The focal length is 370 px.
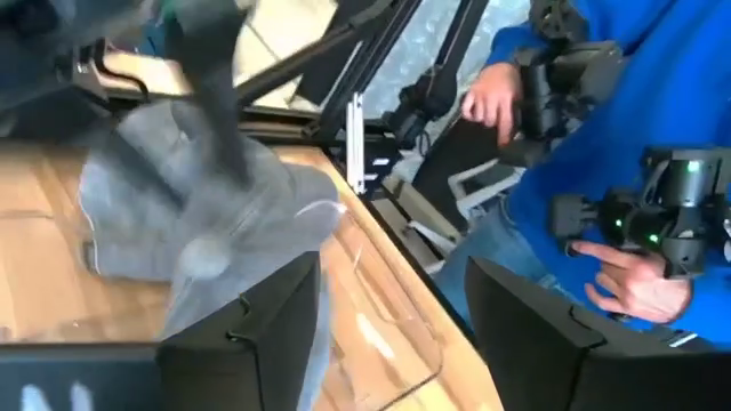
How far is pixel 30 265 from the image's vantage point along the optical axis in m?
0.26

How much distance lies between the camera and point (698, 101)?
1.750 feet

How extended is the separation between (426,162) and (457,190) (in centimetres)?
67.4

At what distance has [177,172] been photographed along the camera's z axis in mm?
305

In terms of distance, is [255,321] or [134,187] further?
[134,187]

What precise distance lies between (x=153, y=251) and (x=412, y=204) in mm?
2360

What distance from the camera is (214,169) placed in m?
0.32

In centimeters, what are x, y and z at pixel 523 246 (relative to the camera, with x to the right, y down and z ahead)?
(33.9, 8.2, 80.4)

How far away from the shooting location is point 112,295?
282mm

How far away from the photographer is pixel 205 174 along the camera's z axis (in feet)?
1.03

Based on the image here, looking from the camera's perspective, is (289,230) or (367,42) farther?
(367,42)

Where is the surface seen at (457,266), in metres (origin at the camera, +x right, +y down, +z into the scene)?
(0.230, 0.149, 0.952)

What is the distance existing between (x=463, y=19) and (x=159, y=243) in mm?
635

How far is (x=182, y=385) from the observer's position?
39 millimetres

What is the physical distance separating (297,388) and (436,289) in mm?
462

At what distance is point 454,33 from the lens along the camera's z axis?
700 mm

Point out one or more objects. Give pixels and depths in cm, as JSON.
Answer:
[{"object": "hat", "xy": [195, 206], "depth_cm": 30.8}]

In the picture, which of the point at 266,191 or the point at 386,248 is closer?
the point at 266,191
